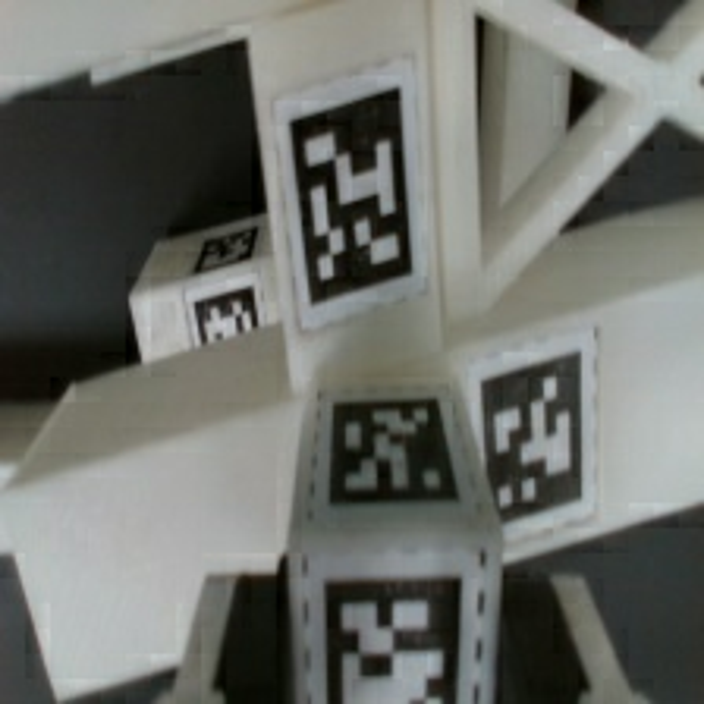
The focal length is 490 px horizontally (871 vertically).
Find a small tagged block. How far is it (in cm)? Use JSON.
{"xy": [394, 567], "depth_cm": 6.8}
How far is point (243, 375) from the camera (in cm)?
11.7
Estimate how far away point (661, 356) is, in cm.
11.2
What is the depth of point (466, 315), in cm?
10.2
